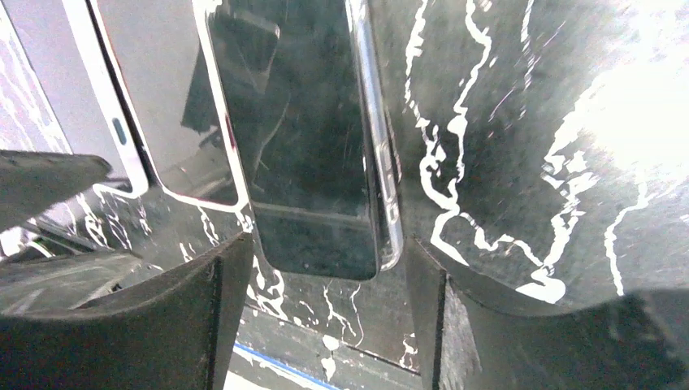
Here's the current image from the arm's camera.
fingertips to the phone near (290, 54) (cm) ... 8
